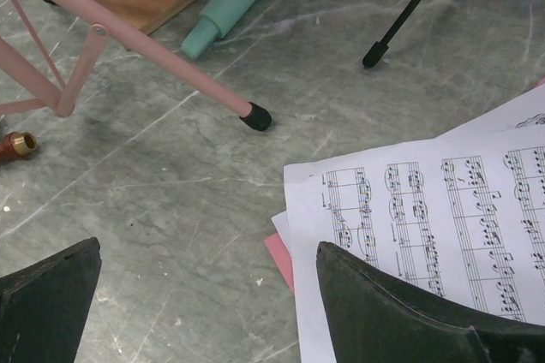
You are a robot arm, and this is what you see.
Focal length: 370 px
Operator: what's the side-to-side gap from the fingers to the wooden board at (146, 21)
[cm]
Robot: left: 7.3 cm
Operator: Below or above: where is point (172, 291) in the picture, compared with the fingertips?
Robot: below
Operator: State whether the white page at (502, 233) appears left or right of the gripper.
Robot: right
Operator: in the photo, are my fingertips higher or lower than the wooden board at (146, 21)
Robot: lower
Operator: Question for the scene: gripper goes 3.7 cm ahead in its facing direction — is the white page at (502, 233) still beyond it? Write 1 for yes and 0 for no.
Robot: 1
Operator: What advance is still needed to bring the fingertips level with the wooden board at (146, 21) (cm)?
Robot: 31.3 cm
